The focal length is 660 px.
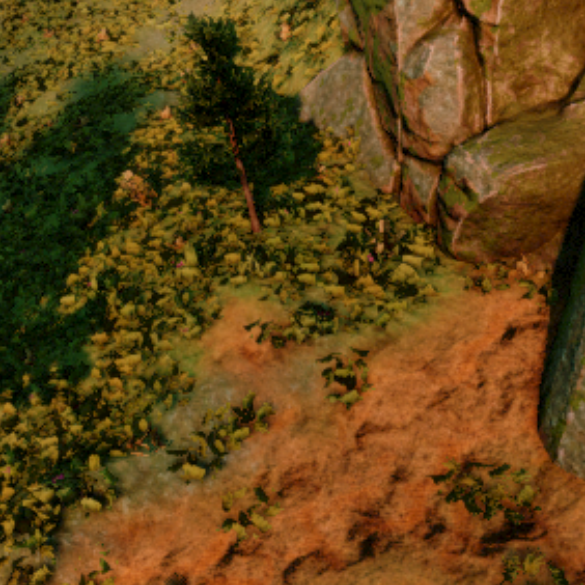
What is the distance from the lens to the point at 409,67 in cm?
1082

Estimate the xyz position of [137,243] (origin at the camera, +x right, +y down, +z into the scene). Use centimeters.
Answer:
(-293, -93, 1207)

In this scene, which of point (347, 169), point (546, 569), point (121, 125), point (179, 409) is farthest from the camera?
point (121, 125)

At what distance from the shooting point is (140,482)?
904cm

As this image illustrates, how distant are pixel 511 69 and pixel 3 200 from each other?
11.9 m

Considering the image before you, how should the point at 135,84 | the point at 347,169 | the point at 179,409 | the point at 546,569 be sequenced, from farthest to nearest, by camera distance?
the point at 135,84 > the point at 347,169 > the point at 179,409 > the point at 546,569

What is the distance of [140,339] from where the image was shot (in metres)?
10.5

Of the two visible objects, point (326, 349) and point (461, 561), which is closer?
point (461, 561)

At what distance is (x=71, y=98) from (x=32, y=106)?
1.42m

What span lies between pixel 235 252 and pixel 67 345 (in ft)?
10.8

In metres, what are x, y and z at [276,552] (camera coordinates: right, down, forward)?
(-0.27, 3.08, 8.27)

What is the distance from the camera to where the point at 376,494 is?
8676 millimetres

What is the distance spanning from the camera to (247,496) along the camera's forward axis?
8.97m

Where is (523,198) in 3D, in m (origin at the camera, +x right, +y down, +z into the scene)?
(2.99, -1.33, 9.87)

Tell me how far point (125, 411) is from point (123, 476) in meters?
1.13

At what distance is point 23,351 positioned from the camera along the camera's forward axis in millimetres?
11113

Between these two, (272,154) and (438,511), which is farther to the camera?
(272,154)

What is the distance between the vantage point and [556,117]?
33.2 feet

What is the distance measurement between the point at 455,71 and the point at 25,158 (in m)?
11.6

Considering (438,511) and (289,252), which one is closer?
(438,511)

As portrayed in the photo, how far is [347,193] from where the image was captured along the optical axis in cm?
1212

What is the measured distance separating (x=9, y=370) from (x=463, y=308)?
739 centimetres

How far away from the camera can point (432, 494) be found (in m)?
8.55
